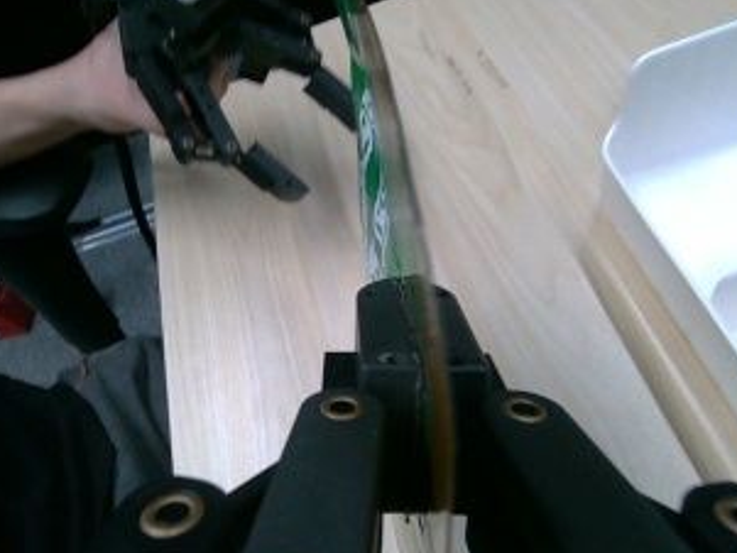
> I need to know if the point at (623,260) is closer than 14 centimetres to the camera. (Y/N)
N
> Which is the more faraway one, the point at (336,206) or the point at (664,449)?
the point at (336,206)
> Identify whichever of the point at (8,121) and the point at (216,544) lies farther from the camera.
the point at (8,121)
